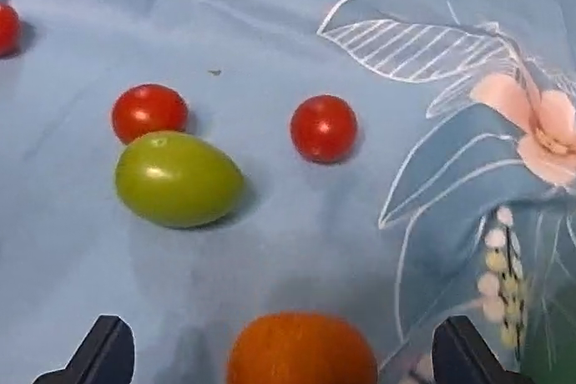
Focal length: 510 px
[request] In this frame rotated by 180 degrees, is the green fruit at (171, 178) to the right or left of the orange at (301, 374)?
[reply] right
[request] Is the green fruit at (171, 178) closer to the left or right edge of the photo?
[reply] left
